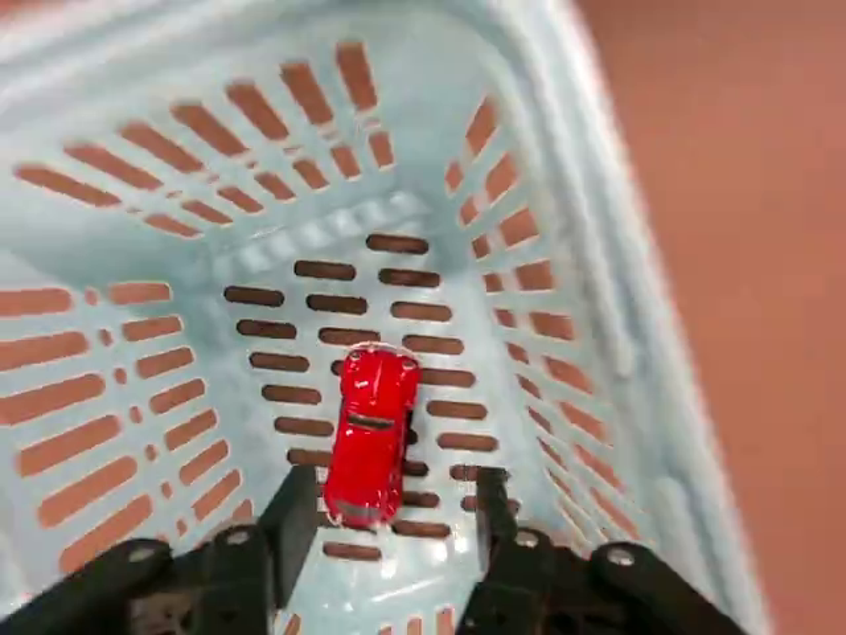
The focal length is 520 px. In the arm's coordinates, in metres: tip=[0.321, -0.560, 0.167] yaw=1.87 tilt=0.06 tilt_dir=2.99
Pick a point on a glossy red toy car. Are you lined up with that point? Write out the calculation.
Glossy red toy car: at (374, 435)
Spot straight below the gripper: (408, 399)
Offset right in the picture: about -0.019 m
Offset up in the picture: about -0.019 m
Picture right, in the arm's axes = (cos(yaw), sin(yaw)) = (cos(1.87), sin(1.87)) = (-0.295, 0.956)
Picture up, in the arm's axes = (-sin(yaw), cos(yaw)) = (-0.956, -0.295)
Move = offset right * picture right + offset up * picture up = -0.019 * (-0.295, 0.956) + (-0.019) * (-0.956, -0.295) = (0.024, -0.013) m
Target = tip + move = (0.321, -0.560) + (0.024, -0.013) = (0.345, -0.573) m
Distance to move = sqrt(0.024^2 + (-0.013)^2) = 0.027 m
Lined up (within 0.02 m)? 0.027 >= 0.02, so no
